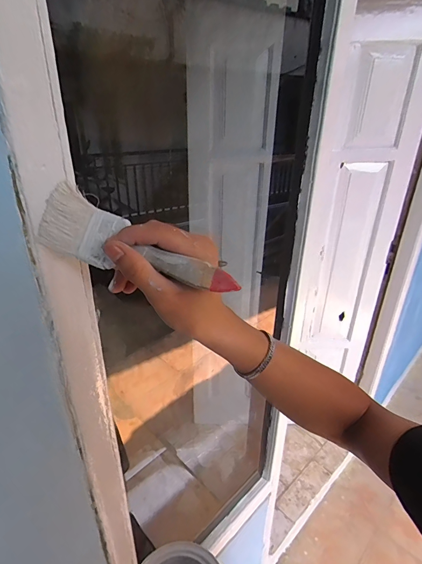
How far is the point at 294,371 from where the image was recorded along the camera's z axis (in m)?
0.368

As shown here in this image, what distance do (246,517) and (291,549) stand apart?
674 mm

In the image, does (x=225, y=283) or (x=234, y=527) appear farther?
(x=234, y=527)

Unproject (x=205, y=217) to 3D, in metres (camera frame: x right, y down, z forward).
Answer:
(-0.021, -0.243, 1.263)

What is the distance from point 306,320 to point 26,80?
1433mm

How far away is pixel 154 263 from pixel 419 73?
47.15 inches

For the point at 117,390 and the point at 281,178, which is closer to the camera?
the point at 281,178

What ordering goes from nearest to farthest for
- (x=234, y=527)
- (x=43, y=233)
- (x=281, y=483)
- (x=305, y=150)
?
(x=43, y=233) < (x=305, y=150) < (x=234, y=527) < (x=281, y=483)

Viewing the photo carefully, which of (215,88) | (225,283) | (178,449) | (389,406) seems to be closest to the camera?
(225,283)

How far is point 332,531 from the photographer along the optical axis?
1.449 metres

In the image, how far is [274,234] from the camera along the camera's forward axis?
681 mm

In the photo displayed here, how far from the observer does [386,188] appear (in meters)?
1.242

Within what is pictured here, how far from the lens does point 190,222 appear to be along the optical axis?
130.2cm

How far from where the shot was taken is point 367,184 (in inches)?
47.76

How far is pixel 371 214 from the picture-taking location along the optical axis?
1260 mm

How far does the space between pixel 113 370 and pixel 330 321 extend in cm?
138.3

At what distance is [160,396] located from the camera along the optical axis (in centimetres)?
217.9

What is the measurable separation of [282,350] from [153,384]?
195.0 cm

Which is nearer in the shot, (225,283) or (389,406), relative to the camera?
(225,283)

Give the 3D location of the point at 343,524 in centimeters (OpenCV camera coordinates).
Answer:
(58.2, 106.9, 147.3)

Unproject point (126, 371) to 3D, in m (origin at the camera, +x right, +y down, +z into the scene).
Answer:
(-0.551, 0.582, 2.172)

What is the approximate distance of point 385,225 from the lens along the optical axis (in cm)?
135.4

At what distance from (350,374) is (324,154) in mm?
1040
